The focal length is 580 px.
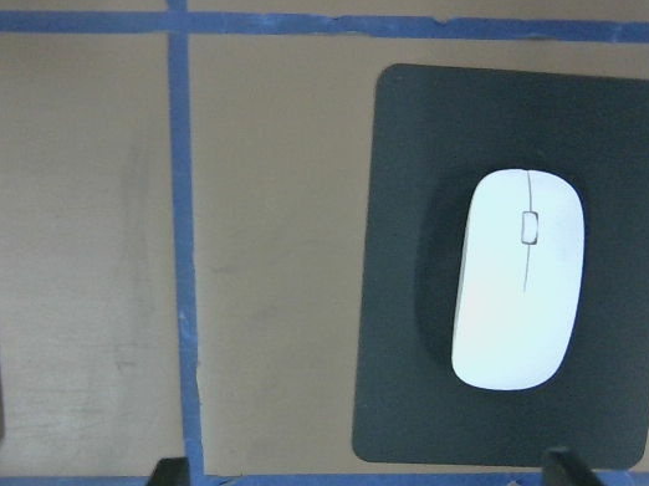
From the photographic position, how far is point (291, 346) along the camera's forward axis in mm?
301

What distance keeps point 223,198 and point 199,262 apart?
0.035 metres

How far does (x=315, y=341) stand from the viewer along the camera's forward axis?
301 mm

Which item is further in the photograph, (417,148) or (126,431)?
(126,431)

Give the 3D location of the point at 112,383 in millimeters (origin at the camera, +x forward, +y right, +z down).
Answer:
(300, -111, 74)

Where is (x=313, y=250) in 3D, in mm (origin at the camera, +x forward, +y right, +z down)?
(292, -5, 4)

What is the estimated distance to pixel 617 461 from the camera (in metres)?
0.320

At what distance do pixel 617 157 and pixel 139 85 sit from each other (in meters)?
0.236

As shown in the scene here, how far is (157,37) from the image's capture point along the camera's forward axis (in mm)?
271

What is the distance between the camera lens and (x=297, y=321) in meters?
0.298

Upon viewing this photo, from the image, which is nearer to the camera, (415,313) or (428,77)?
(428,77)

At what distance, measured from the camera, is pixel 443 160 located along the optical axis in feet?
0.942

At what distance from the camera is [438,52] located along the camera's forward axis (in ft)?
0.912

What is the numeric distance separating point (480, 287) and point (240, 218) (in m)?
0.121

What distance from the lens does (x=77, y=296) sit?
29.1 centimetres

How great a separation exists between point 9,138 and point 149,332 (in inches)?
4.55

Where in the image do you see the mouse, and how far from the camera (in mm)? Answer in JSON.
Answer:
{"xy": [520, 279], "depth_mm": 275}
